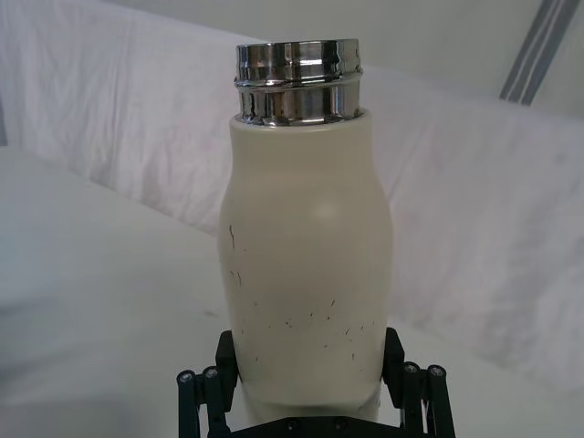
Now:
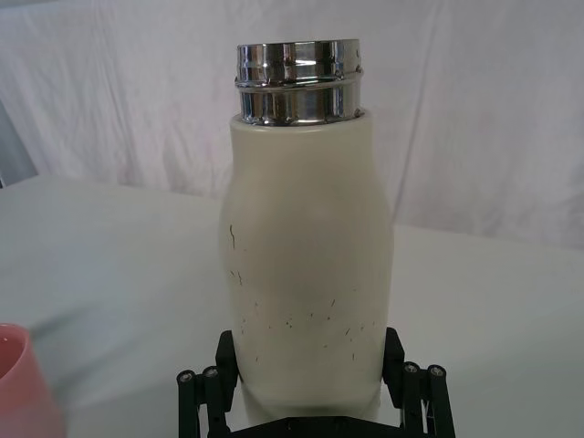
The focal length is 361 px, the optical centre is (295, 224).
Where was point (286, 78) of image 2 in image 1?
moved
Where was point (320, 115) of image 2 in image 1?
moved
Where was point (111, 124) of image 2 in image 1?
[104, 122]
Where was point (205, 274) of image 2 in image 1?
[159, 297]
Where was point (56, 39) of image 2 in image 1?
[77, 30]
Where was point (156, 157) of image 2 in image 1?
[138, 166]
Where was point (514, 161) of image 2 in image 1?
[452, 270]
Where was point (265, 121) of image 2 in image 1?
moved
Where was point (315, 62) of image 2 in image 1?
moved
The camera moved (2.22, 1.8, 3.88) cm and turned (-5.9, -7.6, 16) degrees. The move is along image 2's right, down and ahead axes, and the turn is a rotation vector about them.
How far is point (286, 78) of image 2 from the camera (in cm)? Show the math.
Match in image 1: it moved, so can't triangulate
Depth ~ 10.0 cm
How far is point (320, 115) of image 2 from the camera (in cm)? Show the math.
Match in image 1: it moved, so can't triangulate
Depth ~ 10.5 cm
